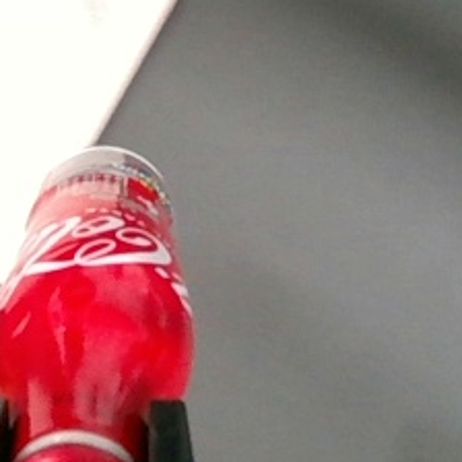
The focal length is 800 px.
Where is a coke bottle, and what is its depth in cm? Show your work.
Pixel: (91, 306)
Endpoints: (3, 399), (182, 399)
Apparent span = 182 - 3 = 179 px
True span ~ 3.7 cm
Depth = focal length * true span / apparent span = 800 * 3.7 / 179 = 16.5 cm
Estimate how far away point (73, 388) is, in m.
0.15
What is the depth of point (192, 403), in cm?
57.8
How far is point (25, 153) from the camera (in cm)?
54.0
